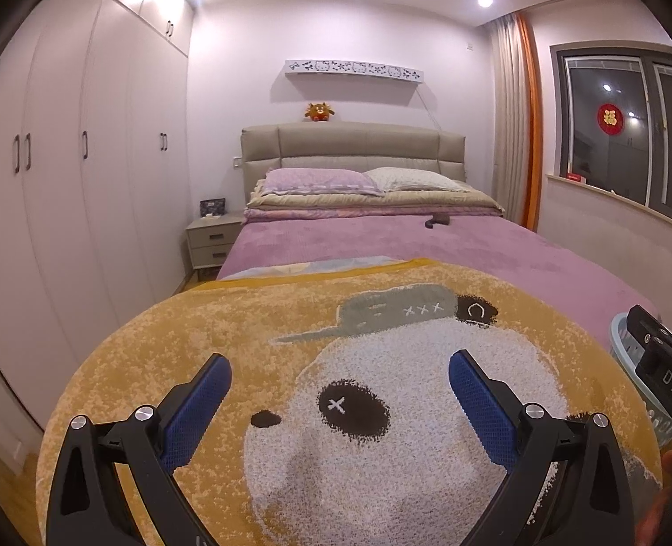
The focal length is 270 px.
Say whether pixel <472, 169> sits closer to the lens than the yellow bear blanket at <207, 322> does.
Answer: No.
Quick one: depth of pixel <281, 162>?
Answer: Approximately 189.4 centimetres.
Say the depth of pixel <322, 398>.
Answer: 18.9 centimetres.
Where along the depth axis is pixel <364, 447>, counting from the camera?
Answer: Its depth is about 15.1 centimetres.
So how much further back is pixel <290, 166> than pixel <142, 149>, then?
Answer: Roughly 71.5 centimetres.
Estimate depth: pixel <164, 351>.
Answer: About 21.7 centimetres.
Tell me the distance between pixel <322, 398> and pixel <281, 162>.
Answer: About 197.7 centimetres, straight-line.
